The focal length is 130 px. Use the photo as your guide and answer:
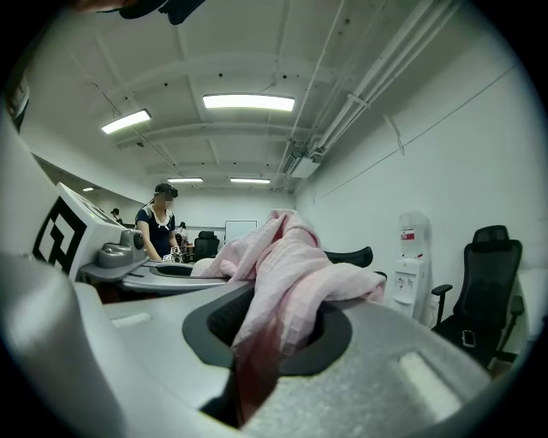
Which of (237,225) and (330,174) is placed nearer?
(330,174)

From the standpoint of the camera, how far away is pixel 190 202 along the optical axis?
14.633 feet

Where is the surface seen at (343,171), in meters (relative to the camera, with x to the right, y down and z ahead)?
(1.370, -0.878, 2.251)

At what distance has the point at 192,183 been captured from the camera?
14.311 ft

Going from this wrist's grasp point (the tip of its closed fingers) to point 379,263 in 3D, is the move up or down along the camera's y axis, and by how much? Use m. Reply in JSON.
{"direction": "down", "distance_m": 0.588}

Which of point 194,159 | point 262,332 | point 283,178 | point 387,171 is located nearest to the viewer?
point 262,332

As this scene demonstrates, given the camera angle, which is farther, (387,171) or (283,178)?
(283,178)

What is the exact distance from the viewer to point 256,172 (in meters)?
4.035

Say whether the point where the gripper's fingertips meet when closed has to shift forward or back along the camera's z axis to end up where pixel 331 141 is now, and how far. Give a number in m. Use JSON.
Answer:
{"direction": "forward", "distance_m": 1.827}

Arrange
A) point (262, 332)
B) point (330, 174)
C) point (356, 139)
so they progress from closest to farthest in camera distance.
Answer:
1. point (262, 332)
2. point (356, 139)
3. point (330, 174)

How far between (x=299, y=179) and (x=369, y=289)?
461.6 cm

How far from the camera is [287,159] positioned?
9.969 ft

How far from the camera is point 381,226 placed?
1.443m

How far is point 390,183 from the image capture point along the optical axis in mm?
1296

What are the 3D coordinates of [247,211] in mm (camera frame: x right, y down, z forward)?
(-947, -184, 4769)

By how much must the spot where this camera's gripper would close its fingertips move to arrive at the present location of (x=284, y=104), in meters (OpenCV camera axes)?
(0.155, -1.493, 1.244)

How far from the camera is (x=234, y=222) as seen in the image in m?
4.572

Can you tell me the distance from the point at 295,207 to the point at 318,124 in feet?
10.900

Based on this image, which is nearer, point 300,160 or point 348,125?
point 348,125

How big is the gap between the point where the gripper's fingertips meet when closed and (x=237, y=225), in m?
4.652

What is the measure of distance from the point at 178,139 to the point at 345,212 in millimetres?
3880

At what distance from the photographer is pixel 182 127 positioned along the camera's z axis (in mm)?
2094

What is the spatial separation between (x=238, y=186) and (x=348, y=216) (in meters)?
3.897

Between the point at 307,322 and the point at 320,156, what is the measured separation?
3.287m

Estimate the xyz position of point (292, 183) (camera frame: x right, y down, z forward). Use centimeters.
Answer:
(71.5, -123.6, 468.8)

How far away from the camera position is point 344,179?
2.245 m

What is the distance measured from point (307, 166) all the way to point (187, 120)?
2.939m
